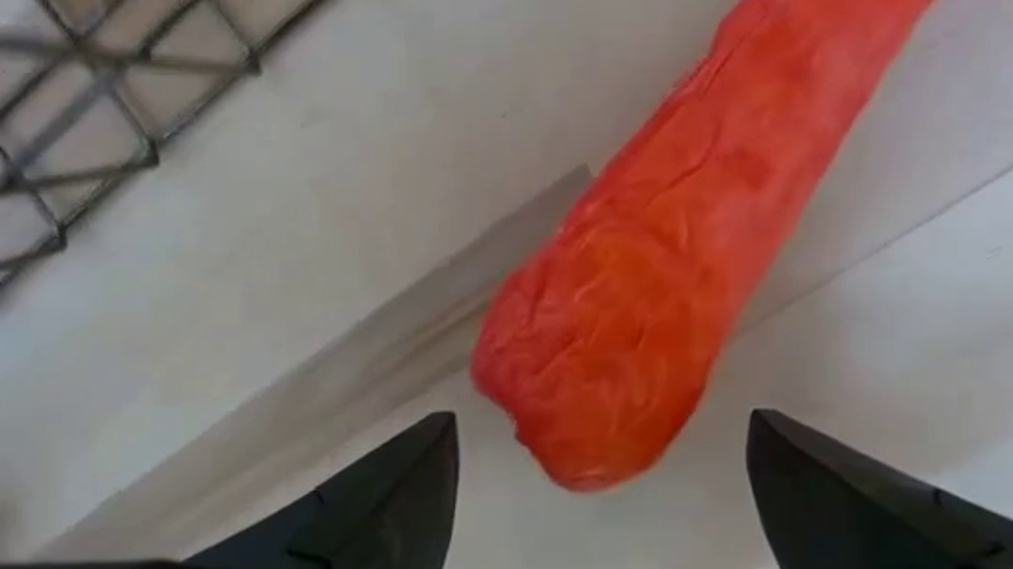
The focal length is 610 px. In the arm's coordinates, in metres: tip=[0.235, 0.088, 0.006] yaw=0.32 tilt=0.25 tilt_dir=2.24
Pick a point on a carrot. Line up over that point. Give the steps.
Carrot: at (616, 312)
Where the gripper would land: (606, 440)
Gap right in the picture ≈ 0.001 m
Gap up in the picture ≈ 0.025 m
Picture right, in the arm's axes = (cos(yaw), sin(yaw)) = (cos(0.32), sin(0.32)) = (0.949, 0.315)
Picture up, in the arm's axes = (-sin(yaw), cos(yaw)) = (-0.315, 0.949)
Move = gap right × picture right + gap up × picture up = 0.001 × (0.949, 0.315) + 0.025 × (-0.315, 0.949) = (-0.007, 0.024) m
Goal = tip + move = (0.235, 0.088) + (-0.007, 0.024) = (0.228, 0.112) m
Distance to move = √((-0.007)² + 0.024²) = 0.025 m
Lined up before the move (within 0.02 m)? 0.025 ≥ 0.02, so no
